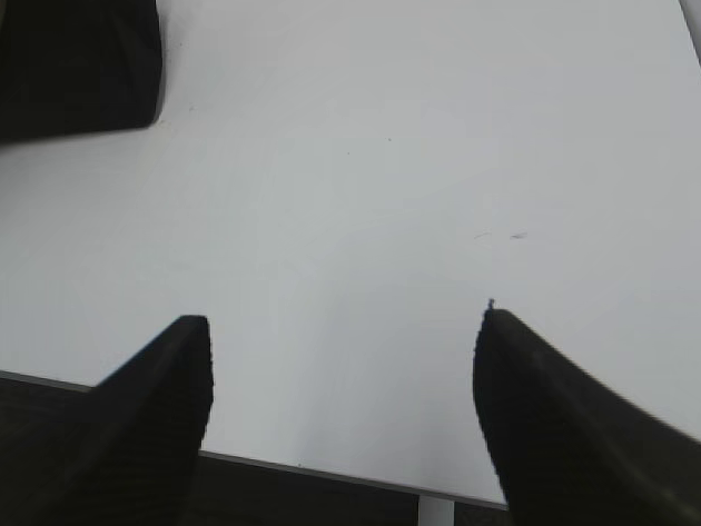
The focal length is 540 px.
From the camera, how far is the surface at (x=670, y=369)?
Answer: 362 millimetres
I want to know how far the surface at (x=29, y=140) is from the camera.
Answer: 431 millimetres
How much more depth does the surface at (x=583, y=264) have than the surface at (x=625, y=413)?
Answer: 319 millimetres
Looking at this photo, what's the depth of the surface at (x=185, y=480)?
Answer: 104 millimetres
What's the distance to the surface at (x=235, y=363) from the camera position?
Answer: 349 millimetres
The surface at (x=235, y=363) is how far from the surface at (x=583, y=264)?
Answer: 255 millimetres
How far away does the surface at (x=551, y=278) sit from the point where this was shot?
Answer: 392 millimetres
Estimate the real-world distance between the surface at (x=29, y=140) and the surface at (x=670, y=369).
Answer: 495 millimetres
